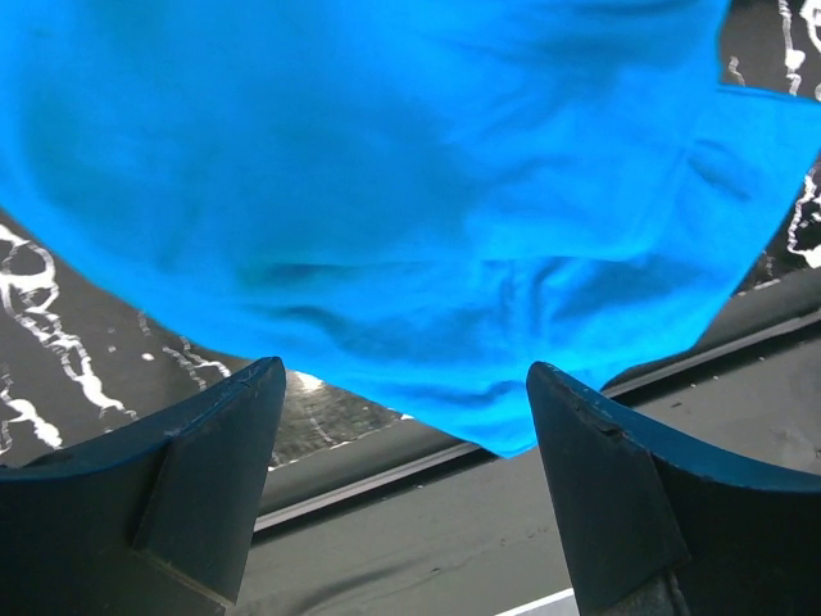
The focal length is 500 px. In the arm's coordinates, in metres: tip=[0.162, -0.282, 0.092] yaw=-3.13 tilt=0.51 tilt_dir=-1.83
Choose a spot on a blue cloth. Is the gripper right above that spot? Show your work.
Blue cloth: at (414, 199)
Going straight down, the gripper lands at: (387, 310)
Gap right in the picture ≈ 0.010 m
Gap up in the picture ≈ 0.045 m
Picture right, in the arm's axes = (cos(yaw), sin(yaw)) = (cos(-3.13), sin(-3.13)) = (-1.000, -0.012)
Picture up, in the arm's axes = (-sin(yaw), cos(yaw)) = (0.012, -1.000)
Move = gap right * picture right + gap up * picture up = 0.010 * (-1.000, -0.012) + 0.045 * (0.012, -1.000) = (-0.009, -0.045) m
Target = tip + move = (0.162, -0.282) + (-0.009, -0.045) = (0.153, -0.327) m
Distance to move = sqrt((-0.009)^2 + (-0.045)^2) = 0.046 m
Lined up (within 0.02 m)? 0.046 >= 0.02, so no
